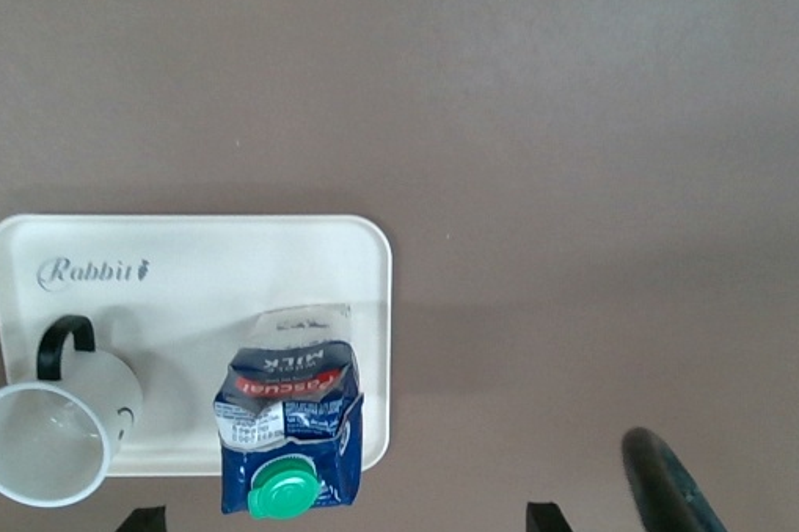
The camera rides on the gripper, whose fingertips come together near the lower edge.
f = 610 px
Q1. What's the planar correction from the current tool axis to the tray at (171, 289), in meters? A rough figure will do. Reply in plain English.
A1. For a straight-on approach to the tray, shift the end effector 0.16 metres to the left and 0.03 metres up.

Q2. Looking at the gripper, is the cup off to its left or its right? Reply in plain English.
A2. Aligning the TCP with the cup requires a shift to the left.

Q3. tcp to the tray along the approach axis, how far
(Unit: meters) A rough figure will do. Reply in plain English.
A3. Projected onto the approach axis, the distance from the fingertips to the tray comes to 0.32 metres.

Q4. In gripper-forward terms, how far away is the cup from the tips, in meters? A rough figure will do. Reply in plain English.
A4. Ignoring sideways offset, the cup is ahead of the fingertips along the gripper's axis by 0.30 metres.

